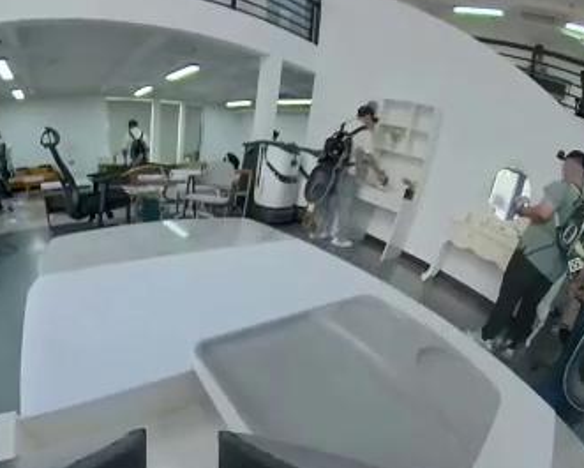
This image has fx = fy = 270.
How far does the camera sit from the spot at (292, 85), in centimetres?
558.7 cm

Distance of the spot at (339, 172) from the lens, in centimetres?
336.7 cm

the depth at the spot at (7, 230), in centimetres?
192.7 cm

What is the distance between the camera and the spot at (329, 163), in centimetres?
332.6 cm

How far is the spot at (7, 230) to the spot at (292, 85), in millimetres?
5599 mm

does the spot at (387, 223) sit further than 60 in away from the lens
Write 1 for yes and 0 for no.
1

